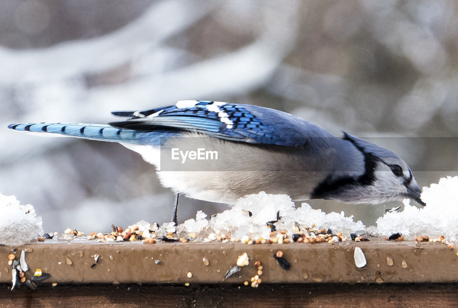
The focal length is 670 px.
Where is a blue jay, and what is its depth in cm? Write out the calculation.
Location: (255, 154)
Edge pixels: (11, 125), (418, 187)
Span in pixels = sqrt((418 - 11)^2 + (187 - 125)^2) = 412 px
Physical span ≈ 26.0 cm
Depth = focal length * physical span / span in pixels = 670 * 26.0 / 412 = 42.3 cm
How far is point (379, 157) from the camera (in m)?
0.424
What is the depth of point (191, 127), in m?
0.428
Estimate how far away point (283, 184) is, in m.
0.409
